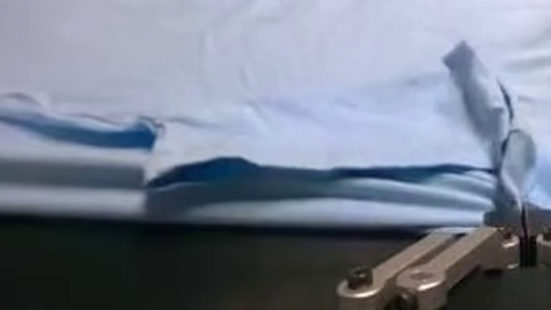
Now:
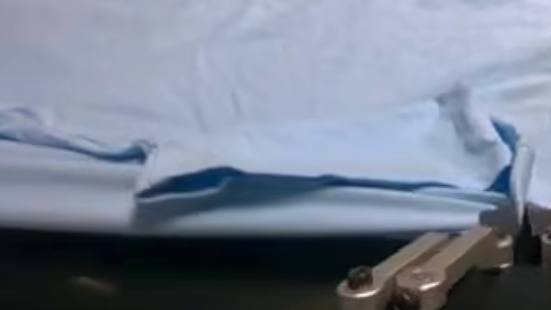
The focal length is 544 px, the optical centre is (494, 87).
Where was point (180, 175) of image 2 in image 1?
moved
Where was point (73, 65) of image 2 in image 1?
out of view
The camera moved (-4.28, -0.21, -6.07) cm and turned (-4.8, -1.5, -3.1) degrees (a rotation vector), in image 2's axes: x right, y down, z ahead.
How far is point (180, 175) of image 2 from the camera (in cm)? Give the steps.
Same point in image 1: it moved, so can't triangulate
Depth by eye ≈ 24.4 cm
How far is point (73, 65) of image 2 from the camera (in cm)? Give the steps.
Same point in image 1: out of view, so can't triangulate
Depth by eye ≈ 30.8 cm
